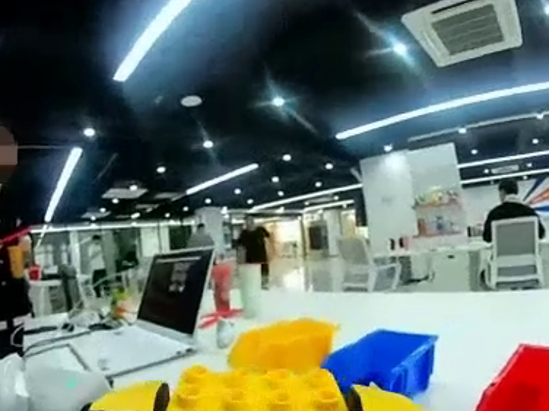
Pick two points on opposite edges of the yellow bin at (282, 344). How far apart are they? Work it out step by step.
True span: about 17.7 cm
Edges: (232, 345), (332, 345)
Span in the image = 332 - 232 = 100 px
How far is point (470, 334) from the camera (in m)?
0.519
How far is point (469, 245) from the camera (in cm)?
285.5
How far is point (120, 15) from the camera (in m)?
1.681
